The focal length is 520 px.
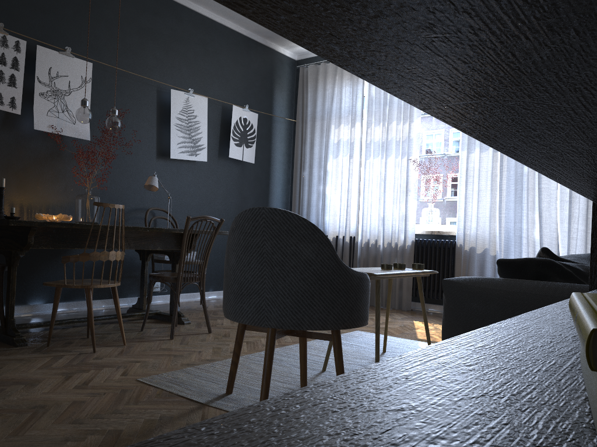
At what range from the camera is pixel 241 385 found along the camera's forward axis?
2.39m

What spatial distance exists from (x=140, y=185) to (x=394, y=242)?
8.55ft

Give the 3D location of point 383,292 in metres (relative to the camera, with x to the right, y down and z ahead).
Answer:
(0.89, 0.64, 5.44)

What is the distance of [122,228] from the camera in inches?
123

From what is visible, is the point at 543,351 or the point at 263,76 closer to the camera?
the point at 543,351

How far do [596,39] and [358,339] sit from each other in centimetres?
349

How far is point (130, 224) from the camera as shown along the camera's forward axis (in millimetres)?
4713

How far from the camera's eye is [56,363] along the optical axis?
264 centimetres

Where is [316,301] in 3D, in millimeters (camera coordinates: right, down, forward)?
(69, 263, 1940)

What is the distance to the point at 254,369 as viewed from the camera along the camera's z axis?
106 inches

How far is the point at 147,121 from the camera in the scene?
4.83 m

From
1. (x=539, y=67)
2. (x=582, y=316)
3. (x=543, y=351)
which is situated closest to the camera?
(x=582, y=316)

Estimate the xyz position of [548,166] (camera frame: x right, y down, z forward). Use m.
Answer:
(0.33, -0.09, 0.68)

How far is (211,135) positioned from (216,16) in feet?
4.08

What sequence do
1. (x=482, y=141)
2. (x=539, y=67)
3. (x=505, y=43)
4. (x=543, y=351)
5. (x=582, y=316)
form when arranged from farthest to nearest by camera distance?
(x=482, y=141) > (x=543, y=351) > (x=539, y=67) > (x=505, y=43) > (x=582, y=316)

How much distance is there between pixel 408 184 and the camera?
5.32 meters

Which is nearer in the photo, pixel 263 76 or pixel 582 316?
pixel 582 316

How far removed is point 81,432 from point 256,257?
852mm

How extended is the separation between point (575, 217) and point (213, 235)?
9.96 feet

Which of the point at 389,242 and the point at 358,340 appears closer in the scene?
the point at 358,340

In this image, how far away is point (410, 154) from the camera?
5.32 metres

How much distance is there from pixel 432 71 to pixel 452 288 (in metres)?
1.46

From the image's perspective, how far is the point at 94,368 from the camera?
2574mm
